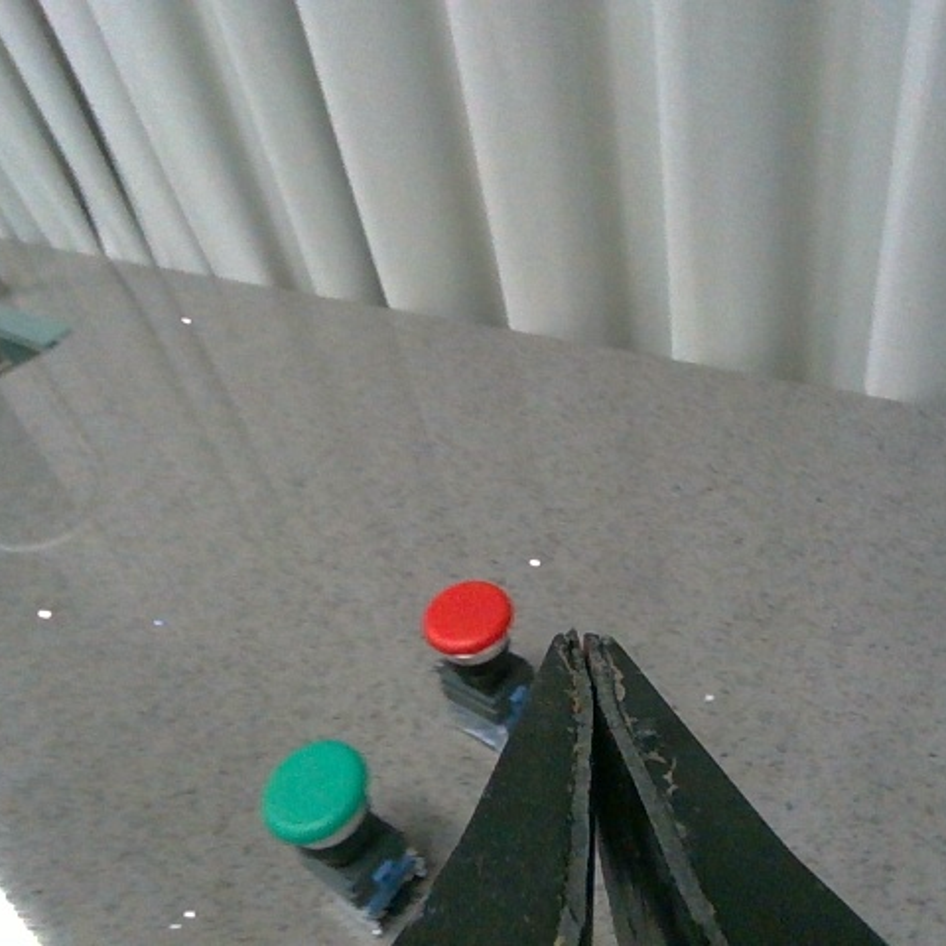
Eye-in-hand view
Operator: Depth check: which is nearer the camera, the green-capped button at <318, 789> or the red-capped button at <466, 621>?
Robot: The green-capped button.
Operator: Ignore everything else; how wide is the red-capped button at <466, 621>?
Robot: Roughly 3.5 cm.
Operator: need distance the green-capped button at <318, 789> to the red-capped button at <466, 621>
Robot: Roughly 8.4 cm.
